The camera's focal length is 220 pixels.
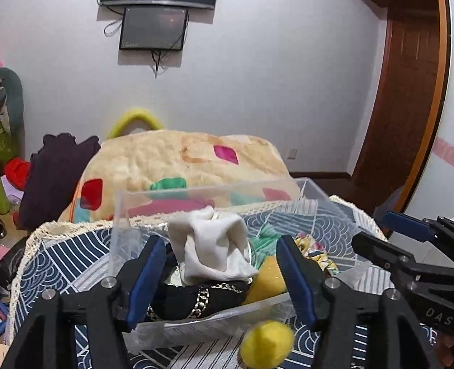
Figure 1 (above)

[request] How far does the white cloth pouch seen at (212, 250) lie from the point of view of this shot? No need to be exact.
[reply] Roughly 142 mm
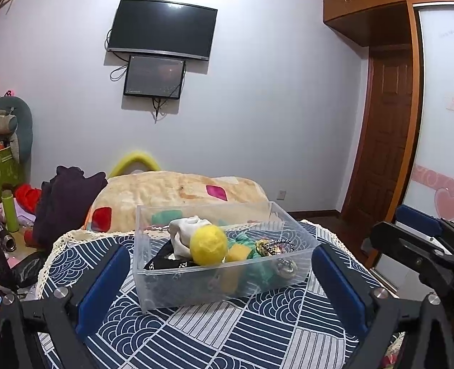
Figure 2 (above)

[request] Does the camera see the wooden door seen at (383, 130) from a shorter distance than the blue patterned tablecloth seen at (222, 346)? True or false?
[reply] False
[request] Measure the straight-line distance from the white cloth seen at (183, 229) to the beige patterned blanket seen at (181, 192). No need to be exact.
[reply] Roughly 566 mm
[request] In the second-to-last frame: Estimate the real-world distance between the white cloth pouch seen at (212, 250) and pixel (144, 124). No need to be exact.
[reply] Roughly 1402 mm
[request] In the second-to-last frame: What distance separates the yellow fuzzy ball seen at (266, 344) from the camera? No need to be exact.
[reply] Roughly 136 mm
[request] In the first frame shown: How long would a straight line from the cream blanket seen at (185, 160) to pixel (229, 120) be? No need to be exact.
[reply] Roughly 990 mm
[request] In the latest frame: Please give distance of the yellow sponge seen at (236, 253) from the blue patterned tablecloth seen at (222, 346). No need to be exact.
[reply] Roughly 119 mm
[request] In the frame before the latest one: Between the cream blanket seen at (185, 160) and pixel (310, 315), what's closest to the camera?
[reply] Pixel (310, 315)
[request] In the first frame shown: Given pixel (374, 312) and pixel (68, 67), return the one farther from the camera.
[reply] Pixel (68, 67)
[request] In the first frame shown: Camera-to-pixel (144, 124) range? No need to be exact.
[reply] Roughly 1357 mm
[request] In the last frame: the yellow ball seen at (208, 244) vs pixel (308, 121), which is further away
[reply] Pixel (308, 121)
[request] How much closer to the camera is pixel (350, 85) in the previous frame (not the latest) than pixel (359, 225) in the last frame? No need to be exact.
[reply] 322 mm
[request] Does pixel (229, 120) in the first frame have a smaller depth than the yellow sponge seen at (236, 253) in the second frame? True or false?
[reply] False
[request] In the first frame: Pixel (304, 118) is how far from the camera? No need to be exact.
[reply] Roughly 1743 mm
